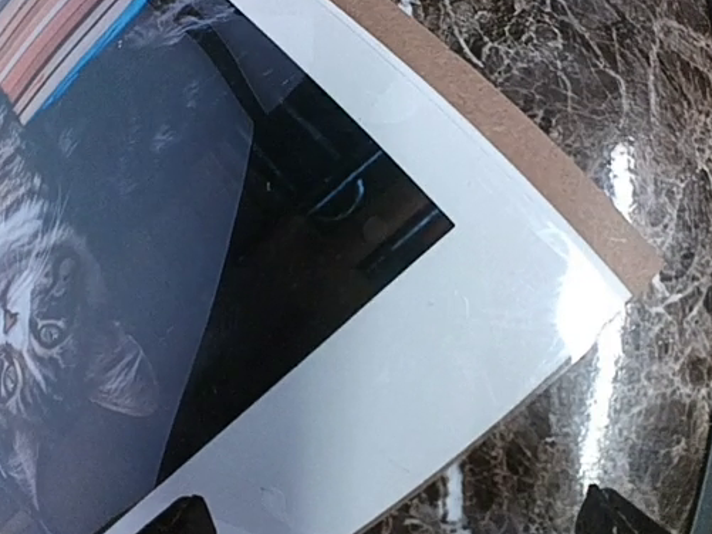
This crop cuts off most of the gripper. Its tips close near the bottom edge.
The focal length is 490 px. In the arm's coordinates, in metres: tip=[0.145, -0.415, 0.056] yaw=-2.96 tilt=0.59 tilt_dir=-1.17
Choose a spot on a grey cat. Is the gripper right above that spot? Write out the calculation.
Grey cat: pixel (43, 342)
Going straight down, the gripper lands at: (417, 474)
Gap right in the image ≈ -0.147 m
Gap up in the image ≈ 0.036 m
Image right, in the arm's axes = (cos(yaw), sin(yaw)) = (cos(-2.96), sin(-2.96)) = (-0.984, -0.181)
Image up, in the arm's axes = (-sin(yaw), cos(yaw)) = (0.181, -0.984)
Move = gap right × image right + gap up × image up = -0.147 × (-0.984, -0.181) + 0.036 × (0.181, -0.984) = (0.151, -0.009) m
Target = tip + move = (0.145, -0.415) + (0.151, -0.009) = (0.296, -0.424) m
Distance to move = √(0.151² + (-0.009)²) = 0.151 m
Lined up (within 0.02 m)? 0.151 ≥ 0.02, so no
